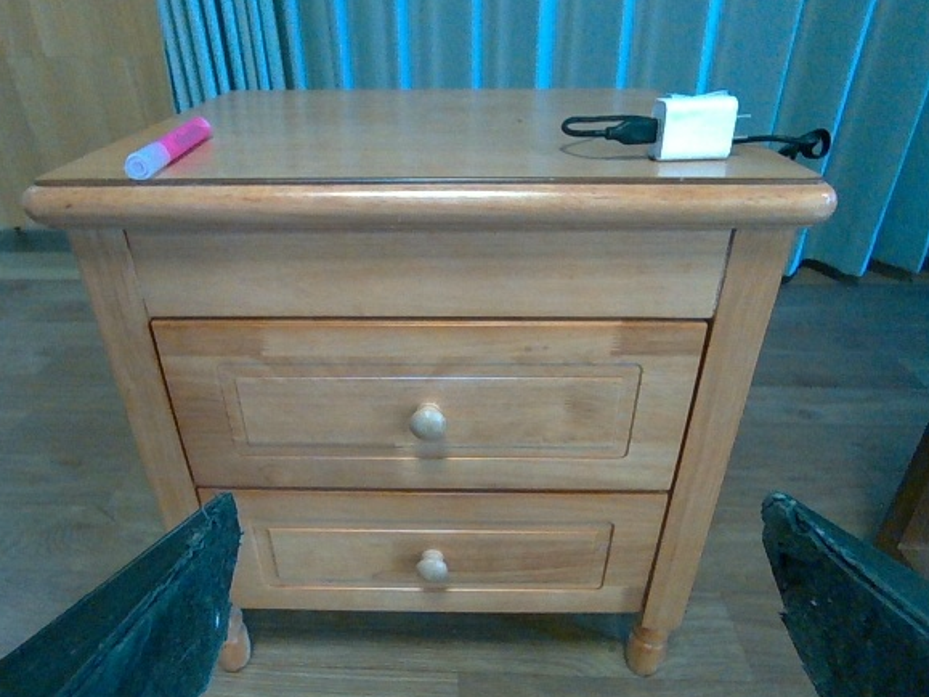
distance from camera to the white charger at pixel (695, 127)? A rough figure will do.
40 centimetres

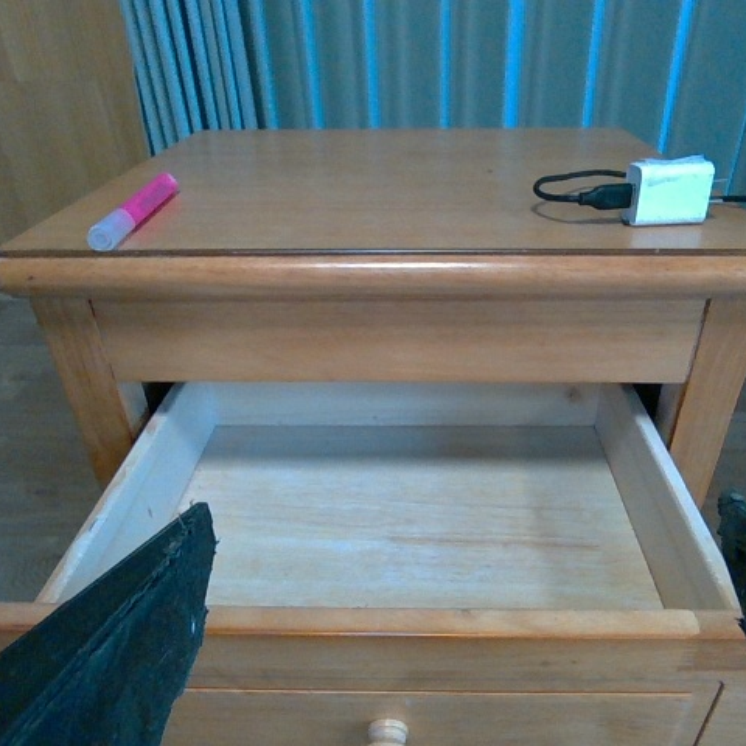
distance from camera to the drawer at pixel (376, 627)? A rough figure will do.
26 centimetres

